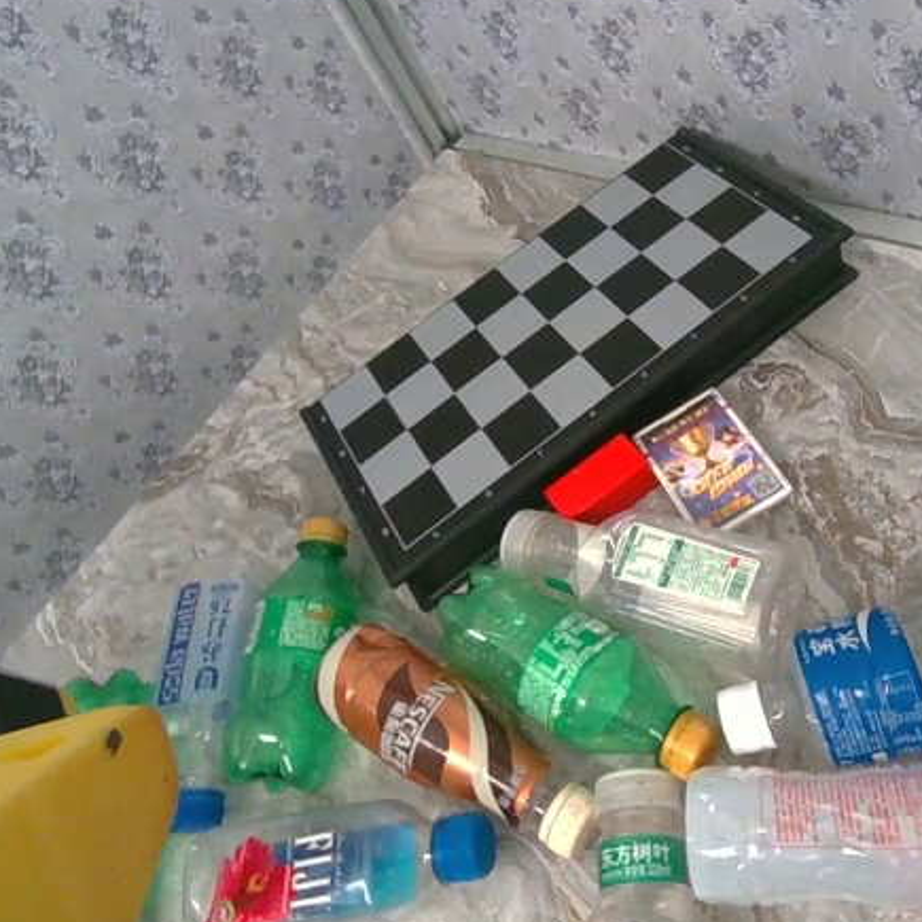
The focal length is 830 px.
depth reading for the chessboard = 54.0 cm.
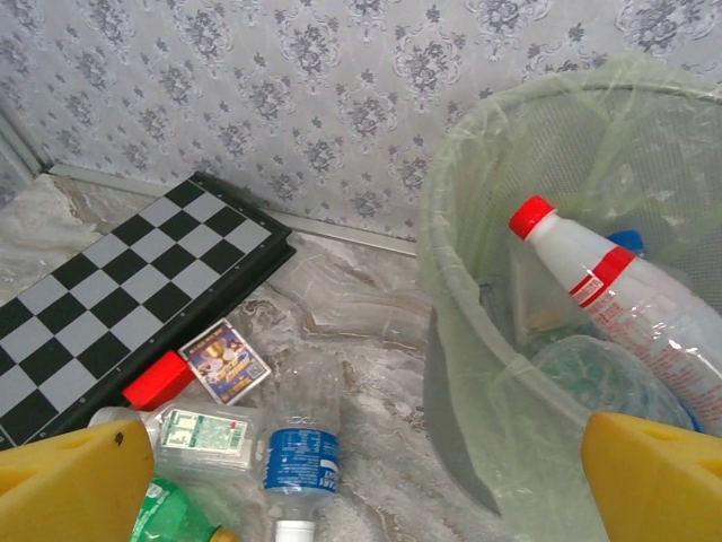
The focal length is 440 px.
depth reading for the chessboard = 48.4 cm.
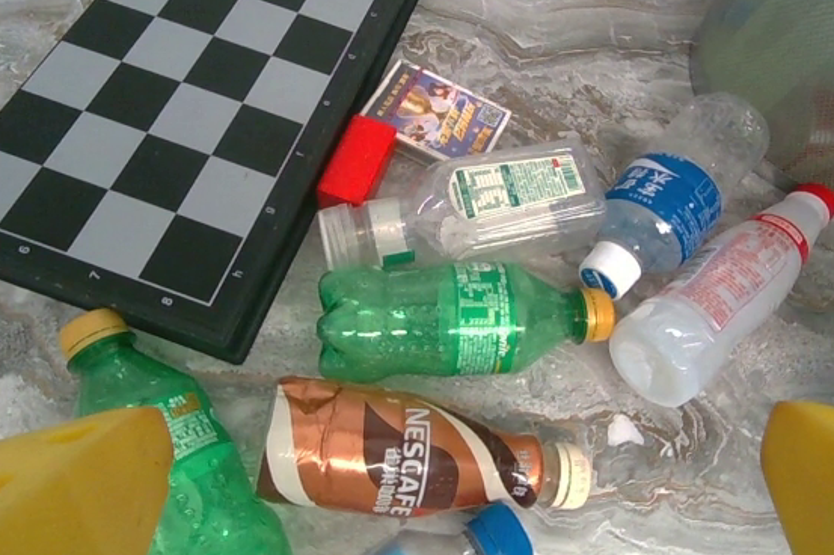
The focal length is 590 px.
depth reading for the brown Nescafe bottle at pixel x=403, y=450 = 26.9 cm.
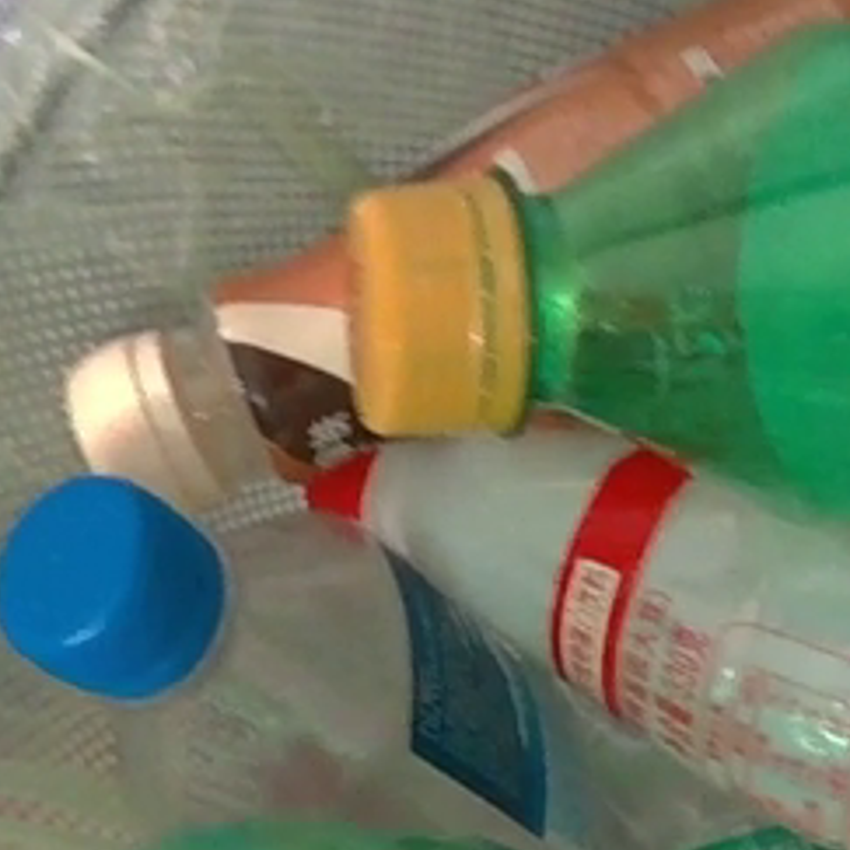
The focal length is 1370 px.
depth reading for the yellow cap = 15.8 cm.
